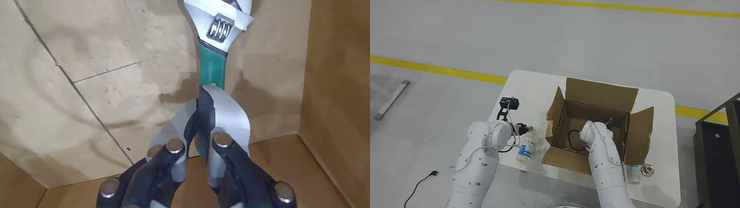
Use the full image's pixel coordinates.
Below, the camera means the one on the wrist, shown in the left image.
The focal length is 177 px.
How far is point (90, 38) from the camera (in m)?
0.113
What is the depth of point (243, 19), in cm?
10.2
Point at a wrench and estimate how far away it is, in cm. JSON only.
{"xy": [216, 18], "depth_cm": 10.0}
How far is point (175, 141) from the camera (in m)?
0.088
